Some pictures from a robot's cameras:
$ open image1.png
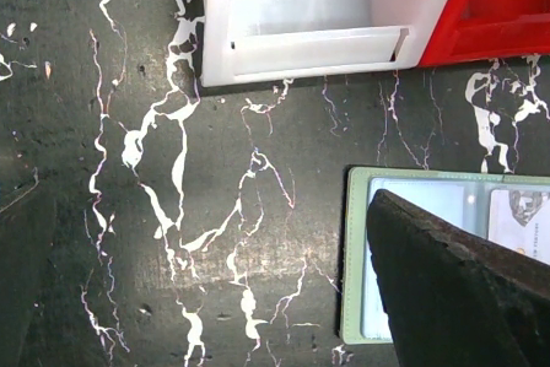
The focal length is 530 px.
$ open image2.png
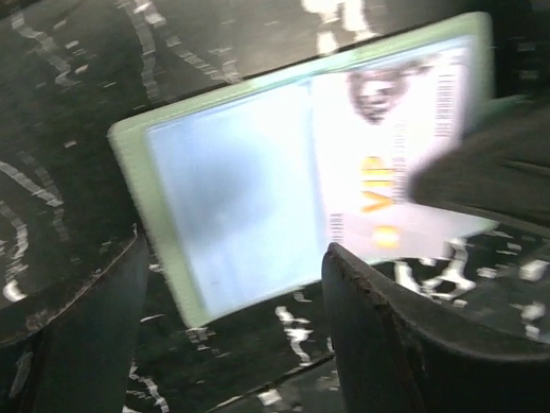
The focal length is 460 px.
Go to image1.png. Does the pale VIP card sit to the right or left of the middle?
right
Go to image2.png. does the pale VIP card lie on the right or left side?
right
